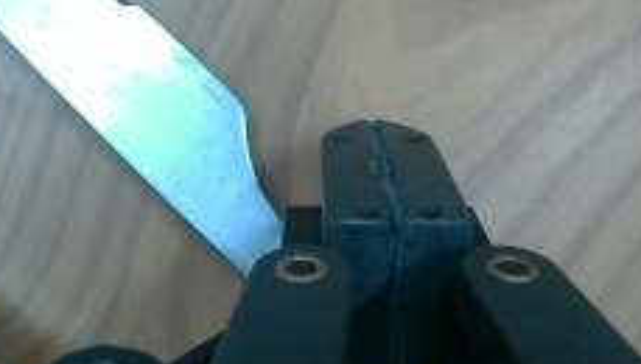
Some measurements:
Is the knife at column 116, row 74 nearer than 80 mm to the camera or not?
Answer: No.
Depth reading at the surface at column 225, row 77?
Answer: 111 mm.
distance from the knife at column 116, row 74 to the surface at column 318, row 121?
Answer: 37 mm.
Please give distance of the surface at column 132, row 253 from the surface at column 107, row 149.
Answer: 19 mm.
